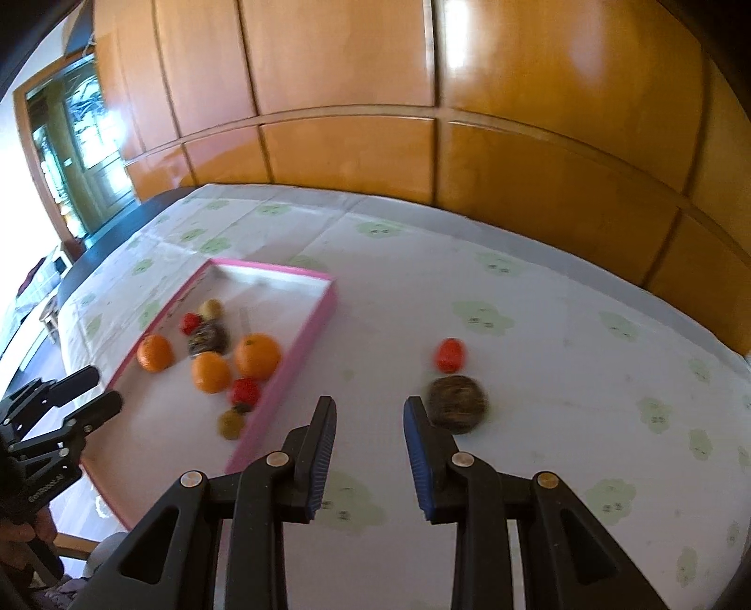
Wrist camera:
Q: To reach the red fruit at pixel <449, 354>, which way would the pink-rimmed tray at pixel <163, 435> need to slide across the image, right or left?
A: right
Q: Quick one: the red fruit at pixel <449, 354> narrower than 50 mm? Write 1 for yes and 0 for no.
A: 1
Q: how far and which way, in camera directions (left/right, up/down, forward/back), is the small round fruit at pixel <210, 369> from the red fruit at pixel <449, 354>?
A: left by 202 mm, down by 13 mm, back by 17 mm
